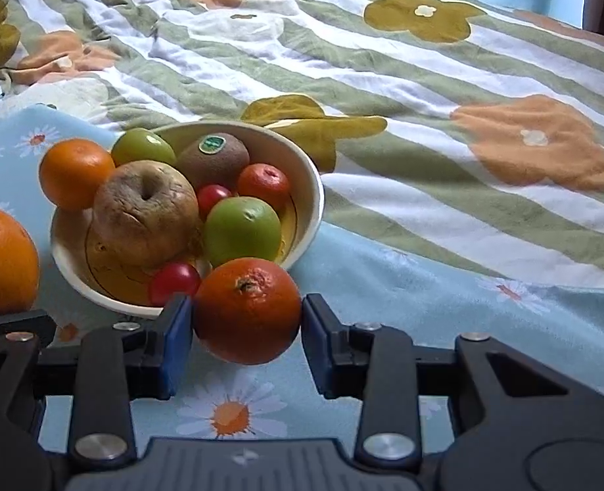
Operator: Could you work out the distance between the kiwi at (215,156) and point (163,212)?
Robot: roughly 3.3in
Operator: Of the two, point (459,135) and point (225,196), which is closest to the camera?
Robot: That's point (225,196).
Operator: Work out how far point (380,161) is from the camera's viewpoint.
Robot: The camera is 26.8in from point (380,161).
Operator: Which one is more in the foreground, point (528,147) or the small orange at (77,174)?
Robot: The small orange at (77,174) is the nearer one.
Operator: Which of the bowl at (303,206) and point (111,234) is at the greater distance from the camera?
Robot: Probably the bowl at (303,206).
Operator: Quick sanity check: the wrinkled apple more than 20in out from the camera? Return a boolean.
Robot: false
